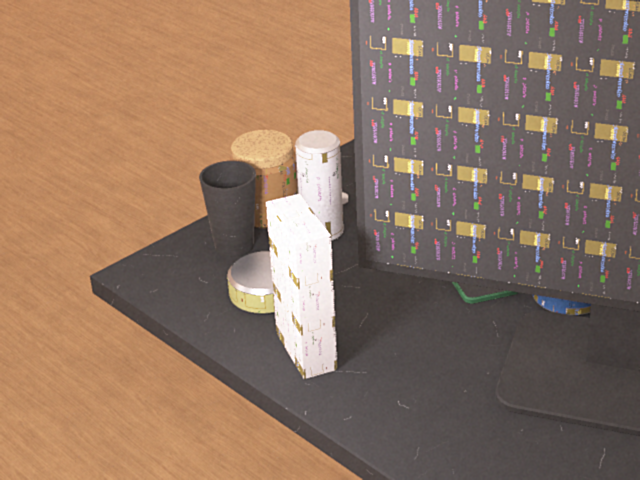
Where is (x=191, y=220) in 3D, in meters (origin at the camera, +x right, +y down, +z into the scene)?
(-0.305, -0.046, 3.033)

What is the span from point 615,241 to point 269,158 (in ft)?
1.57

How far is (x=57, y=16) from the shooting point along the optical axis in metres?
4.08

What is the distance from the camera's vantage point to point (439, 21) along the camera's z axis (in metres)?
1.19

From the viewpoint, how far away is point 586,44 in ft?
3.78

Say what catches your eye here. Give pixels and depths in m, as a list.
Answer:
- cup [230, 205]: 1.517 m
- box [302, 285]: 1.302 m

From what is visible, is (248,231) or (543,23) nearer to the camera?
(543,23)

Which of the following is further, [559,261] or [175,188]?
[175,188]

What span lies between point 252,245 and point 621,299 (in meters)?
0.49

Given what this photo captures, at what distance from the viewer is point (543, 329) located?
140.5 centimetres

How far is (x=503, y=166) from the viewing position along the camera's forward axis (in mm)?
1248

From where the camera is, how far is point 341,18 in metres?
3.96

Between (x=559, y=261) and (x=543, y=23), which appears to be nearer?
(x=543, y=23)

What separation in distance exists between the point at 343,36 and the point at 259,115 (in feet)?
1.76

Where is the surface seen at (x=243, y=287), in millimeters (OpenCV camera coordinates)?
(-87, 54, 1455)

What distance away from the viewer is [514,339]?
1393 millimetres

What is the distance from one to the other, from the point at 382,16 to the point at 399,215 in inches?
8.67

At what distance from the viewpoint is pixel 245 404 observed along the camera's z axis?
2473mm
